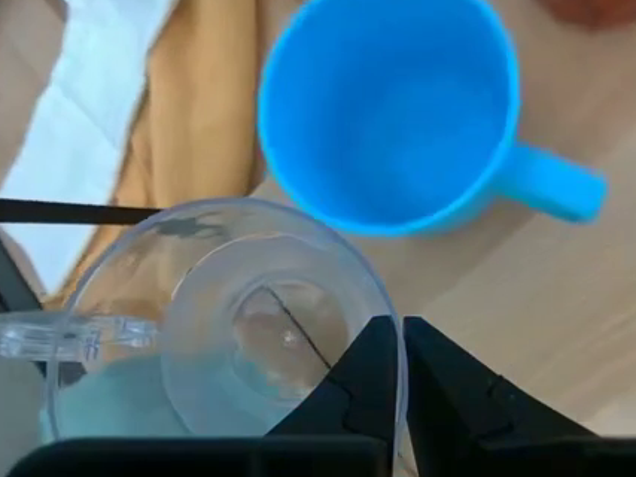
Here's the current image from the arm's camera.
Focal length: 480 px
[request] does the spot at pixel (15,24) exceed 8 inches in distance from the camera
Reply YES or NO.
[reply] YES
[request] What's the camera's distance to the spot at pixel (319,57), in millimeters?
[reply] ~189 millimeters
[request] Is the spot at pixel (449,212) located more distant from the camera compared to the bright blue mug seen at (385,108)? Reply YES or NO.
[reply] NO
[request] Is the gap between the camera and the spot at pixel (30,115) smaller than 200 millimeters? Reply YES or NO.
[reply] NO
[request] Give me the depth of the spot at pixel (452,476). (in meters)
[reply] ~0.067 meters
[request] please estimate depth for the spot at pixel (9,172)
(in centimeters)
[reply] ~40.7 centimeters
